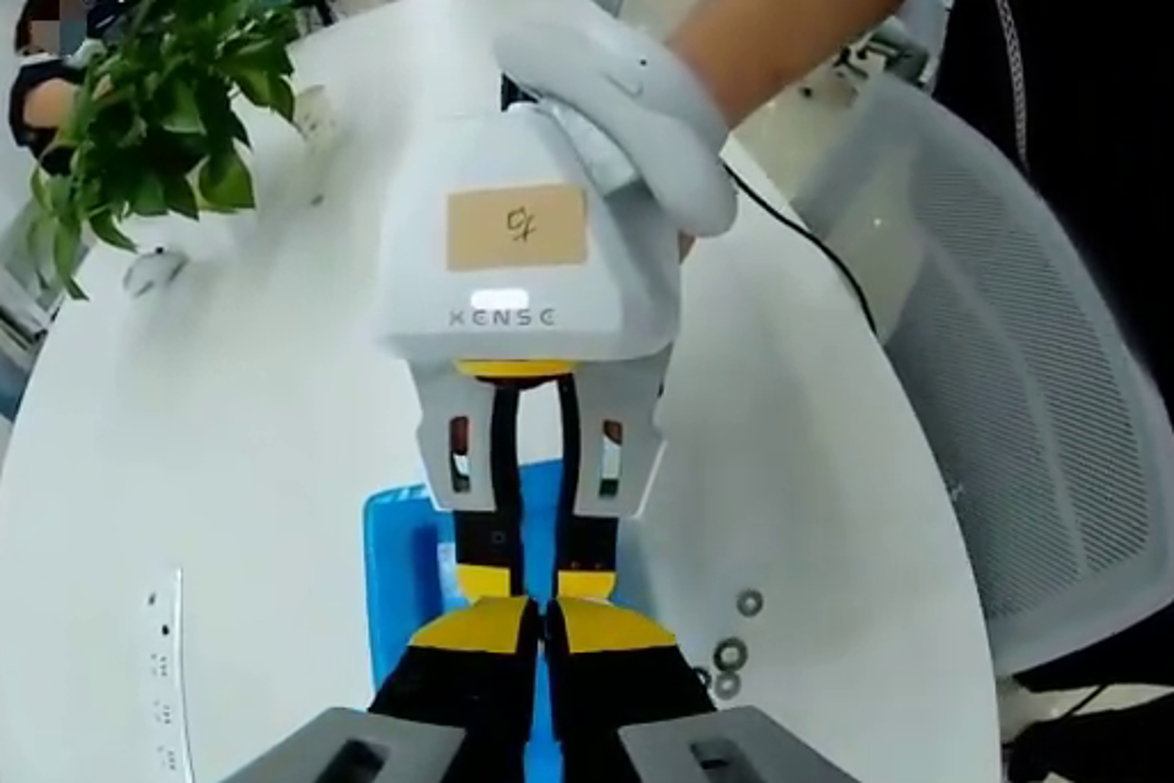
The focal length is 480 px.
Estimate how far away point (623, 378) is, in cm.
15.2
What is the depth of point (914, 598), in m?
0.206
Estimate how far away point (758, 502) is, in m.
0.262
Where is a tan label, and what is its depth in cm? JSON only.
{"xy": [506, 227], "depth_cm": 8.6}
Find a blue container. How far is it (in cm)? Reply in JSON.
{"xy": [408, 536], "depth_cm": 27.1}
